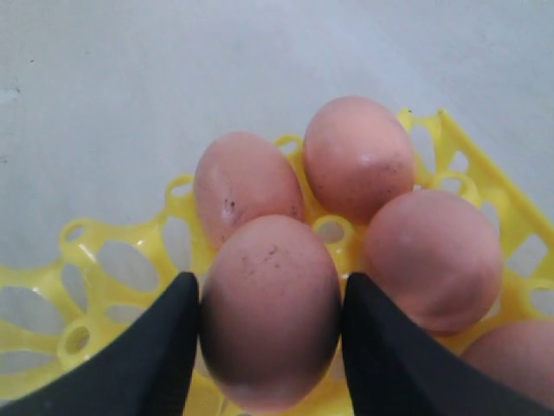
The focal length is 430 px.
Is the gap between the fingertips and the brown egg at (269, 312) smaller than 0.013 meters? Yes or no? no
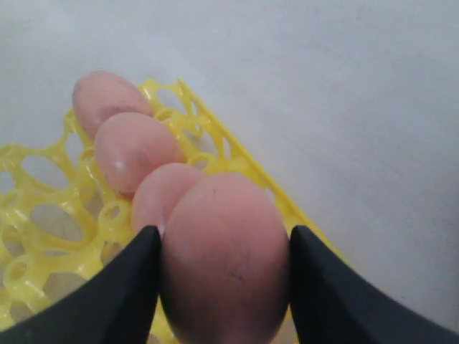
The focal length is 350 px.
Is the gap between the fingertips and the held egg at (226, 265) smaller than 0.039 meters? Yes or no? yes
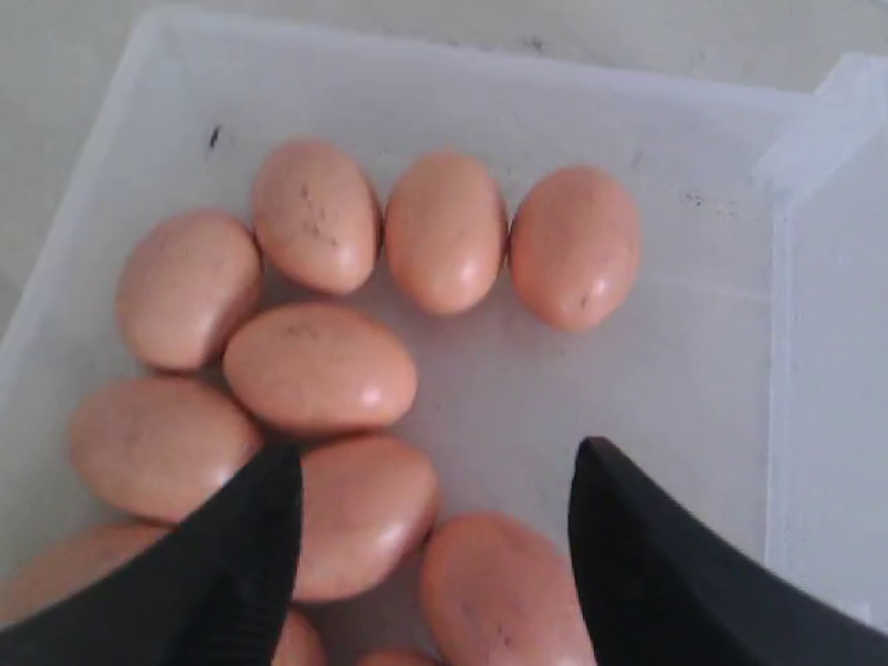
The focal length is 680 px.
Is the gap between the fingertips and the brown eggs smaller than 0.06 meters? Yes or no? no
